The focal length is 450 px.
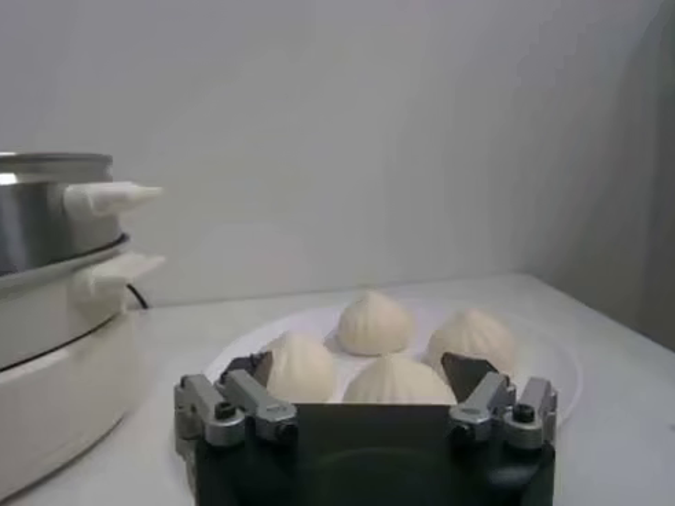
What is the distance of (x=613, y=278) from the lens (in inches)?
30.37

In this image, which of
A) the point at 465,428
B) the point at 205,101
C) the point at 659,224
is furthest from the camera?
the point at 659,224

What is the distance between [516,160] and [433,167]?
132mm

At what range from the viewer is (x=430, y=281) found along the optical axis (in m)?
0.736

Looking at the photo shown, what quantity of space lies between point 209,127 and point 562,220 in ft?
1.884

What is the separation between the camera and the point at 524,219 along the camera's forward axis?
28.49 inches

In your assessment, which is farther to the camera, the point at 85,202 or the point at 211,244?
the point at 211,244

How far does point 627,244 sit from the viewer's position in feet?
2.490

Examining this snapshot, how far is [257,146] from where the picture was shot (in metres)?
0.662

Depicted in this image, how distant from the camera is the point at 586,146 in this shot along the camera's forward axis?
0.707 metres

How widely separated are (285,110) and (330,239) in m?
0.202

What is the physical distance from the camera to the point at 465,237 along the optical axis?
0.717 meters

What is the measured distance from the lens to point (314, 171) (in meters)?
0.673

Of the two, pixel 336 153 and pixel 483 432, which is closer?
pixel 483 432

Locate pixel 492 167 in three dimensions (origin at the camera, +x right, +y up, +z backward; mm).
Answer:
(241, 133, -697)

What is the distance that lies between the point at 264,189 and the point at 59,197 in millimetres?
380

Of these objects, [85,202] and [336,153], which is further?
[336,153]

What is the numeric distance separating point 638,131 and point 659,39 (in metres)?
0.136

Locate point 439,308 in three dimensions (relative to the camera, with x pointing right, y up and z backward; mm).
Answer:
(133, -73, -588)

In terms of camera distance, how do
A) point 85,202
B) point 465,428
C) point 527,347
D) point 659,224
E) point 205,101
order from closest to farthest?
point 465,428 → point 85,202 → point 527,347 → point 205,101 → point 659,224

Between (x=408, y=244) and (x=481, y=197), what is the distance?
13.6 centimetres

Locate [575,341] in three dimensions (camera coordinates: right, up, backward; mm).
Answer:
(252, -94, -475)

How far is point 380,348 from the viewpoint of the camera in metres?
0.451
